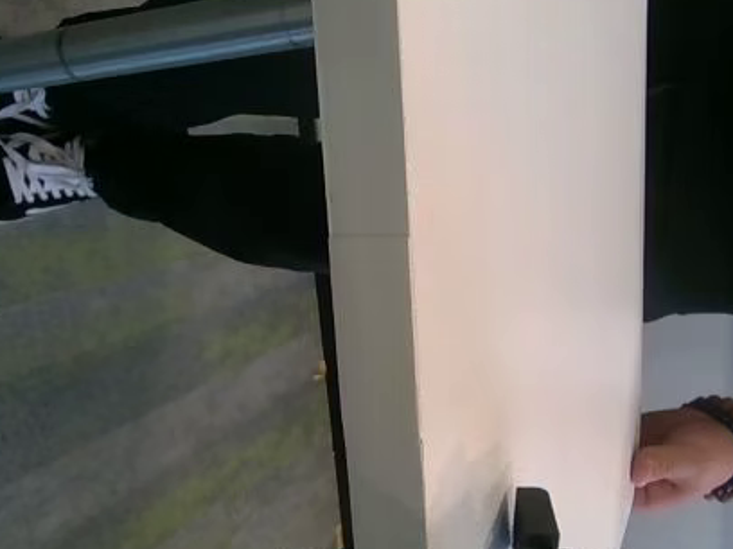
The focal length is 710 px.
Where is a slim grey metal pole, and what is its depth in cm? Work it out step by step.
Pixel: (266, 20)
Endpoints: (130, 15), (139, 71)
Apparent size = √((139 - 130)² + (71 - 15)²) = 57 px
Physical size ≈ 2.7 cm
Distance = focal length · physical size / apparent size = 710 · 2.7 / 57 = 33.6 cm
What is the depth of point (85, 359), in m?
1.033
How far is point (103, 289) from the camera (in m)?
1.062
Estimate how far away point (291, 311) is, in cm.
154.5
